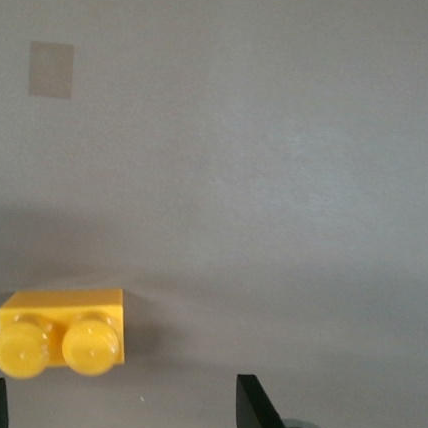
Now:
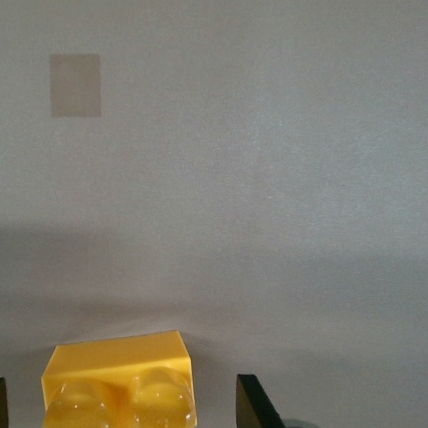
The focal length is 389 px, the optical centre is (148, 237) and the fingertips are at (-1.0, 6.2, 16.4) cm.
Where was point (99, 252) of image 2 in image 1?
[60, 215]
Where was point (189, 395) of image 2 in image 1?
[117, 335]
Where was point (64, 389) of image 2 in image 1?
[16, 320]
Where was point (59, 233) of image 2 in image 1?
[27, 195]
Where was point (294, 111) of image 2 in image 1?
[237, 110]
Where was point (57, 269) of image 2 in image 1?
[22, 226]
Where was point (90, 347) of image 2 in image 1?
[44, 294]
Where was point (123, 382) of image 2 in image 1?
[64, 319]
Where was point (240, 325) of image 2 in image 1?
[175, 289]
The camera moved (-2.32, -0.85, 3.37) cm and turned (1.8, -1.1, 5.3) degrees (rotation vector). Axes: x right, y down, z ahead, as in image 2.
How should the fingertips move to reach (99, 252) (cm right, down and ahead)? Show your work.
Match in image 1: (60, 215)
Lens distortion: small
With the camera's turn undone = (60, 215) rotated by (-1.8, 1.1, -5.3) degrees = (67, 235)
Parallax in x = 67 - 99 = -32 px
Pixels from centre = 67 - 148 = -81 px
Depth = (focal length * move right - pixels from centre * move ahead) / parallax = (389 * (-2.32) - (-81) * 3.37) / (-32) = (-902.48 - (-272.97)) / (-32) = -629.51 / (-32) = 19.7 cm
Right of the camera = (x - centre x) * depth / focal length = (99 - 148) * 19.7 / 389 = -2.5 cm
Down from the camera = (y - centre y) * depth / focal length = (252 - 237) * 19.7 / 389 = 0.8 cm
Offset = (right, down, depth) - fingertips = (-2.5, 0.8, 19.7) - (-1.0, 6.2, 16.4) = (-1.5, -5.4, 3.3) cm
Between the fingers? no
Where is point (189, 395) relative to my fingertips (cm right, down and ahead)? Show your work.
Match in image 1: (117, 335)
Lens distortion: small
With the camera's turn undone = (117, 335) rotated by (-1.8, 1.1, -5.3) degrees = (134, 350)
Parallax in x = 134 - 189 = -55 px
Pixels from centre = 134 - 148 = -14 px
Depth = (focal length * move right - pixels from centre * move ahead) / parallax = (389 * (-2.32) - (-14) * 3.37) / (-55) = (-902.48 - (-47.18)) / (-55) = -855.3 / (-55) = 15.6 cm
Right of the camera = (x - centre x) * depth / focal length = (189 - 148) * 15.6 / 389 = 1.6 cm
Down from the camera = (y - centre y) * depth / focal length = (395 - 237) * 15.6 / 389 = 6.3 cm
Offset = (right, down, depth) - fingertips = (1.6, 6.3, 15.6) - (-1.0, 6.2, 16.4) = (2.6, 0.1, -0.8) cm
Between the fingers? maybe
